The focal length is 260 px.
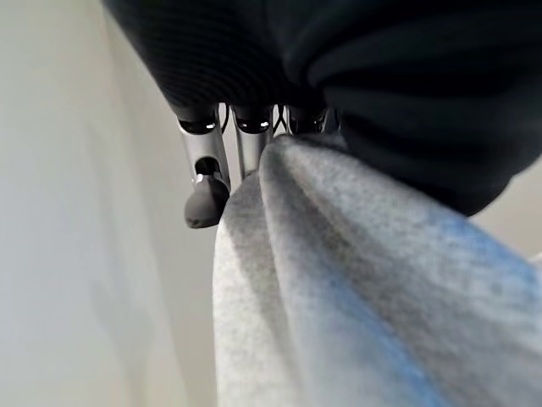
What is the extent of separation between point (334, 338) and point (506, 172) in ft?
0.19

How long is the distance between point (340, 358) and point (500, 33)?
0.07m

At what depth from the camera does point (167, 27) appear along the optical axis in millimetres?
62

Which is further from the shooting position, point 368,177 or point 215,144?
point 215,144

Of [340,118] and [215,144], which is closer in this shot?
[340,118]

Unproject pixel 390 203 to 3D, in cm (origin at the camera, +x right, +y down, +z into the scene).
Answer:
(3.3, -0.5, 7.7)

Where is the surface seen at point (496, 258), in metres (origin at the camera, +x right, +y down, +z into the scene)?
(0.052, 0.009, 0.063)

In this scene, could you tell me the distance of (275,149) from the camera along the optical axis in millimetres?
107

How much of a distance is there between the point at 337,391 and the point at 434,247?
0.04 meters

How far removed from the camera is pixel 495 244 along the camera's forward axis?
0.213 feet

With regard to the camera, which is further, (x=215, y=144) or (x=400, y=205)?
(x=215, y=144)

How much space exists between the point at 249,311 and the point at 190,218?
2.19 inches

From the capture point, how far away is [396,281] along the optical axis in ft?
0.23

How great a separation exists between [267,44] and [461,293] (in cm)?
7.6

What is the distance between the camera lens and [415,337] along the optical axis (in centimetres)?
6.4

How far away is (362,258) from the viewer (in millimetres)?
78

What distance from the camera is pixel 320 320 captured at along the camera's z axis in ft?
0.22

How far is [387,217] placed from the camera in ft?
0.25

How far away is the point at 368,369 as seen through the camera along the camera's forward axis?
60 mm

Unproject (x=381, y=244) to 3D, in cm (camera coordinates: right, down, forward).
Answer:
(2.9, 0.7, 7.4)
